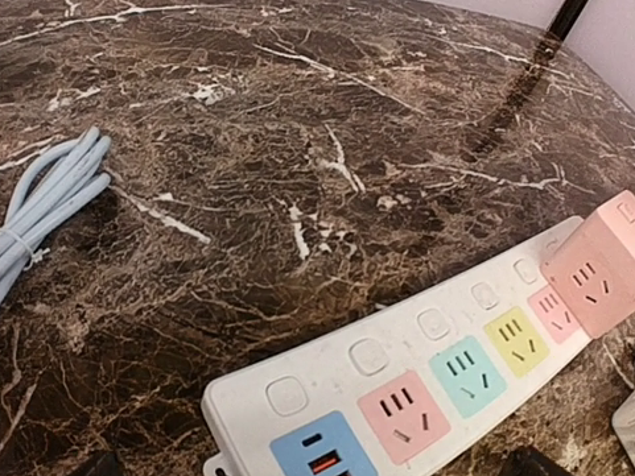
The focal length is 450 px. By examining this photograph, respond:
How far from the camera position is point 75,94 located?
29.5 centimetres

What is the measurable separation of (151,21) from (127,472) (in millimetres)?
386

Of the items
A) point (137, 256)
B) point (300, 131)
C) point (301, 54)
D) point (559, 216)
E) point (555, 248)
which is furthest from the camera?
point (301, 54)

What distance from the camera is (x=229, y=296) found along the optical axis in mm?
231

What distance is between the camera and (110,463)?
0.083 m

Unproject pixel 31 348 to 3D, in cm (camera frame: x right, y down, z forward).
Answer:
(-13.7, 5.3, 18.2)

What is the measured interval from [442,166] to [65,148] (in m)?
0.273

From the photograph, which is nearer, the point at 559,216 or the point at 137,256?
the point at 137,256

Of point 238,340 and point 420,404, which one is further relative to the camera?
point 238,340

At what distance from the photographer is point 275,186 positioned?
28.6 cm

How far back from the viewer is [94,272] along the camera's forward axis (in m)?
0.217

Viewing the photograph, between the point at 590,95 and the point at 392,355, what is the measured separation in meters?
0.608

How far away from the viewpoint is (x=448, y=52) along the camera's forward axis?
50.0 centimetres

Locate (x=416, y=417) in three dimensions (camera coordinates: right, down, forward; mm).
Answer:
(43, 78, 183)

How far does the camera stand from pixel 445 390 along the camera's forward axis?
0.195 meters

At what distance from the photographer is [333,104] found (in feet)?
1.184

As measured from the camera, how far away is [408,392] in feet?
0.624

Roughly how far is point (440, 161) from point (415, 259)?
110 millimetres

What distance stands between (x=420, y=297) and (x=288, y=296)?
69 millimetres

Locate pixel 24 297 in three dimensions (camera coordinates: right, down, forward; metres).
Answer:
(-0.149, 0.030, 0.196)

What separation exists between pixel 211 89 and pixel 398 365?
25.1 centimetres

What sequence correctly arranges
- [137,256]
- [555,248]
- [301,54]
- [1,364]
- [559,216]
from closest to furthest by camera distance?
[1,364] < [137,256] < [555,248] < [559,216] < [301,54]

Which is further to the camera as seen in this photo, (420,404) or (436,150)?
(436,150)
